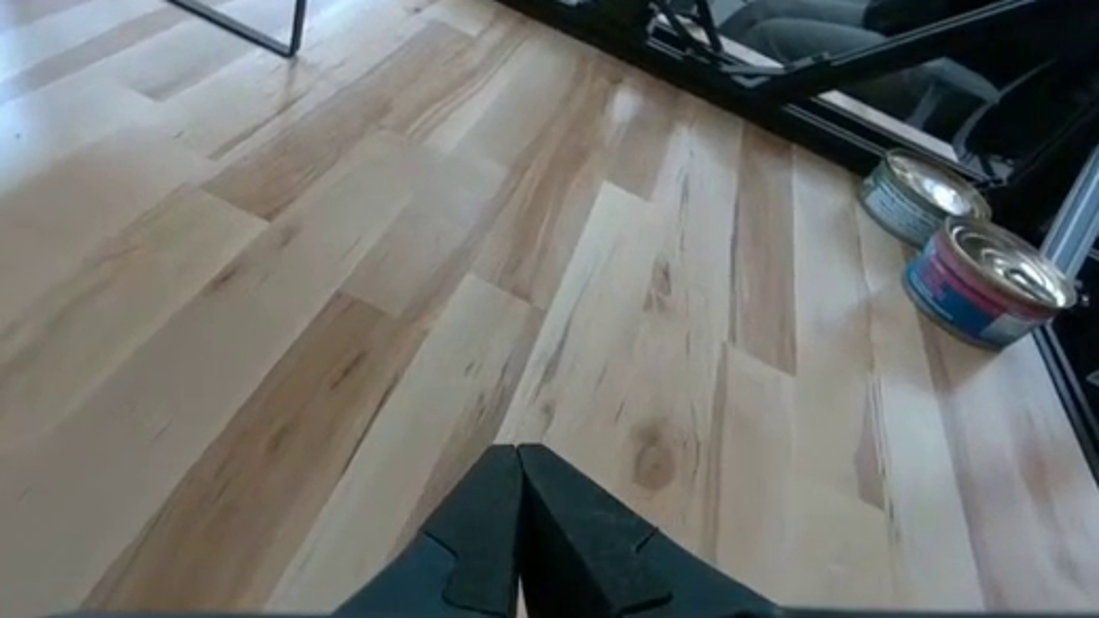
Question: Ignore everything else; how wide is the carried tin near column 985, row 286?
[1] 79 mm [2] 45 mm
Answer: [1] 79 mm

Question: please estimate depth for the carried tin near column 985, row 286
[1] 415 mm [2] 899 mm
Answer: [1] 415 mm

